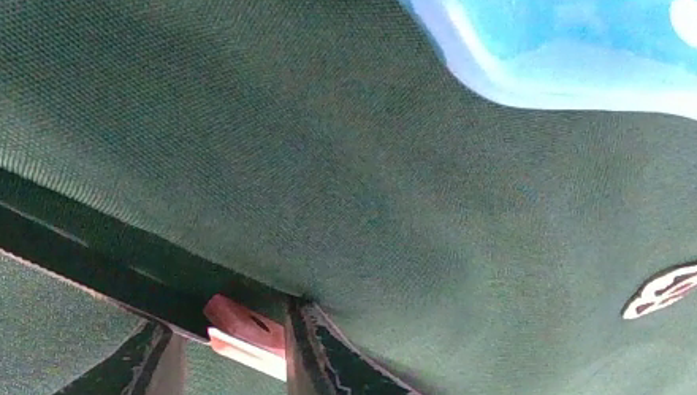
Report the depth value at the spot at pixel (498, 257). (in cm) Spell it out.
Seventeen centimetres
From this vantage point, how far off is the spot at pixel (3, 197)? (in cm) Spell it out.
Ten centimetres
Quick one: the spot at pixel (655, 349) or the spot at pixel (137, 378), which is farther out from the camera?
The spot at pixel (655, 349)
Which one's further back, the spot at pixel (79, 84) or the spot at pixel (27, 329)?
The spot at pixel (27, 329)
